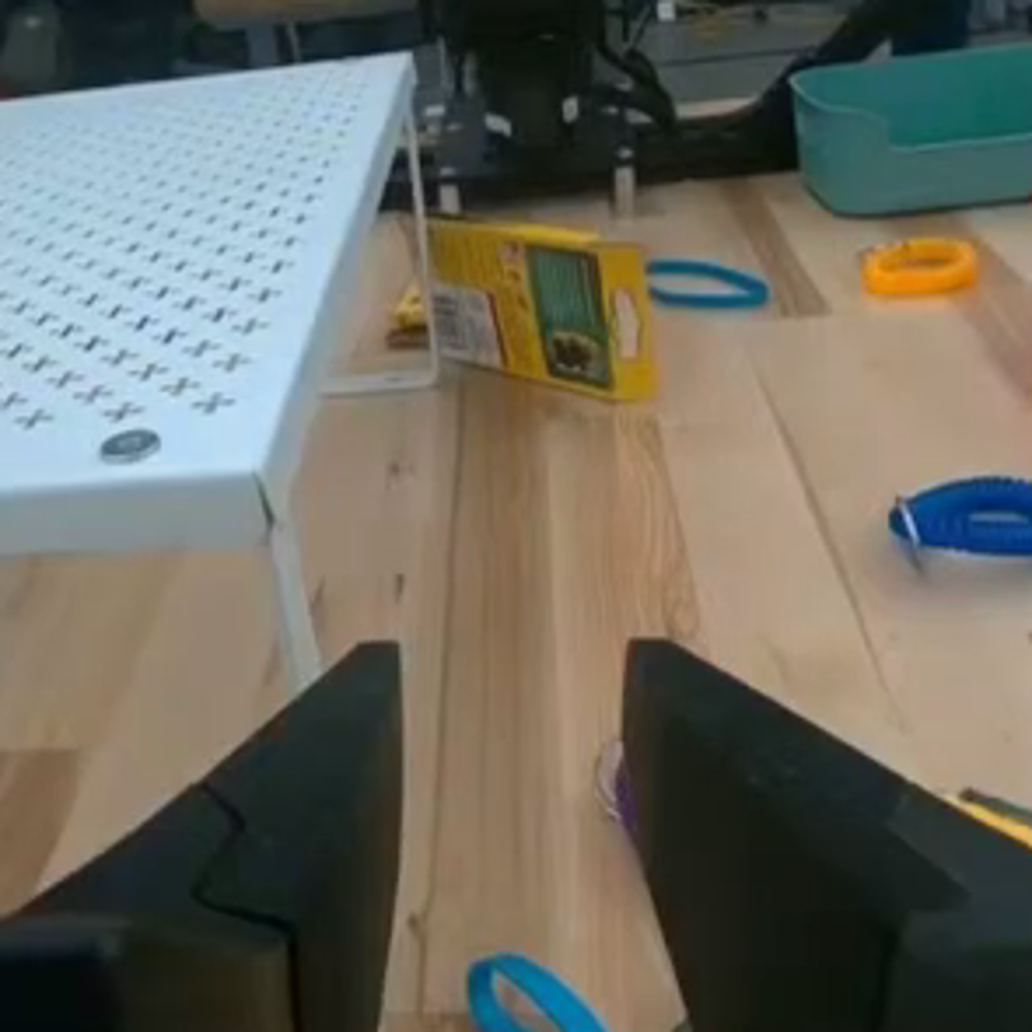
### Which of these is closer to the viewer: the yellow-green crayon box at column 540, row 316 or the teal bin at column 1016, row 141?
The yellow-green crayon box is in front.

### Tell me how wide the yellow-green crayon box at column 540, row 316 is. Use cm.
Roughly 6.5 cm.

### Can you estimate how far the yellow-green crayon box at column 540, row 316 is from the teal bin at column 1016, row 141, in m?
About 0.291 m, straight-line.

